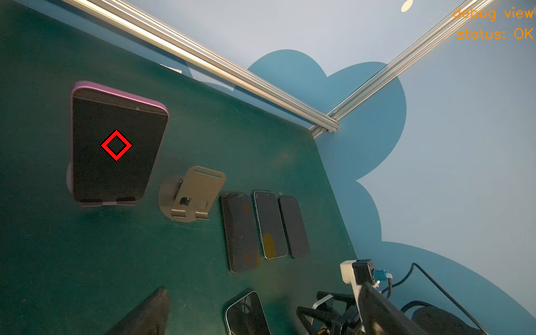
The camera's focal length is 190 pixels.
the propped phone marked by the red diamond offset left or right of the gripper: 14.1 cm left
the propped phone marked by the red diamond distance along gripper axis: 11.9 cm
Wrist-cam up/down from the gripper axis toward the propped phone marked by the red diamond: up
